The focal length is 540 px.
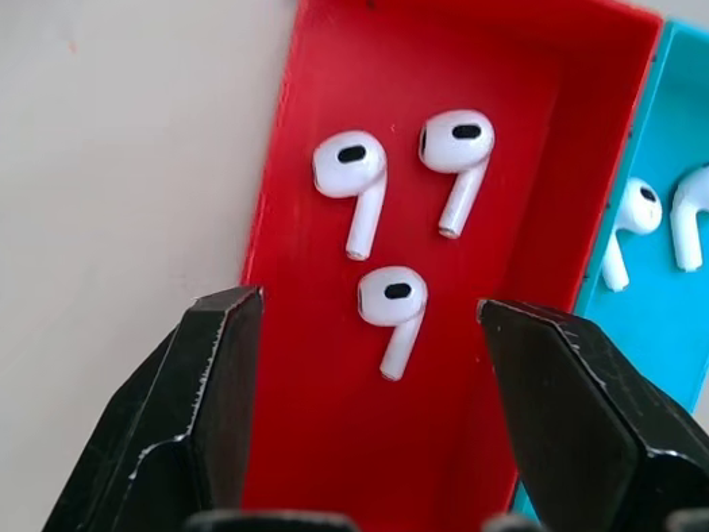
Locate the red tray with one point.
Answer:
(315, 400)

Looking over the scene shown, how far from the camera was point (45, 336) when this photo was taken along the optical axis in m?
0.130

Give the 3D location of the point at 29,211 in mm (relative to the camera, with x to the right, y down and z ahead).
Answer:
(-78, -13, 125)

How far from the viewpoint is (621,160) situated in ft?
0.394

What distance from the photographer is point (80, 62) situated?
0.402 ft

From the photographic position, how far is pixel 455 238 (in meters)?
0.141

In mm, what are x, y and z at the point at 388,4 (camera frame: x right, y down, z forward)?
(8, -62, 128)

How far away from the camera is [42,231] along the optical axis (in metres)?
0.127

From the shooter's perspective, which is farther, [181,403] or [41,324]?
[41,324]

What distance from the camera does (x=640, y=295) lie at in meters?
0.161

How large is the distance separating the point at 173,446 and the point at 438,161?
0.096 meters

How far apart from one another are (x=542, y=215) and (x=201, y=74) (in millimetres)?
92

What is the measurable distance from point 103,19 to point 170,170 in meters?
0.037

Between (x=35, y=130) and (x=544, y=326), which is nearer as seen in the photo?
(x=544, y=326)

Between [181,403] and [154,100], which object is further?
[154,100]

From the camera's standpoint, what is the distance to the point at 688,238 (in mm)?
156

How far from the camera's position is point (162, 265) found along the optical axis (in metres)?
0.133

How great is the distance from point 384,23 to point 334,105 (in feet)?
0.076
